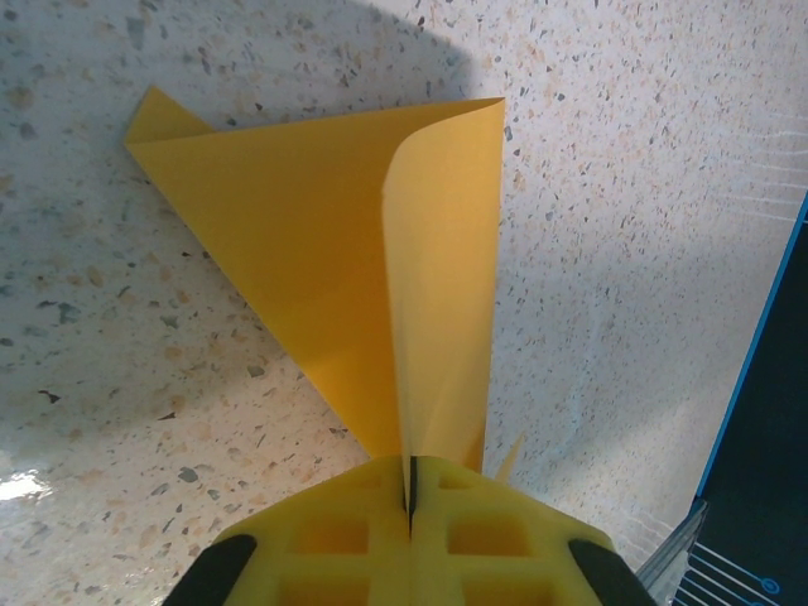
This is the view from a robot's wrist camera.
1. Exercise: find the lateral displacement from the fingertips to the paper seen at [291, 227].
left by 24 millimeters
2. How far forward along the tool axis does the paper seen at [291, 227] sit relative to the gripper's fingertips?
~26 millimeters
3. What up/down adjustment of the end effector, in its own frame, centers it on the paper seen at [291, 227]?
up by 42 millimeters
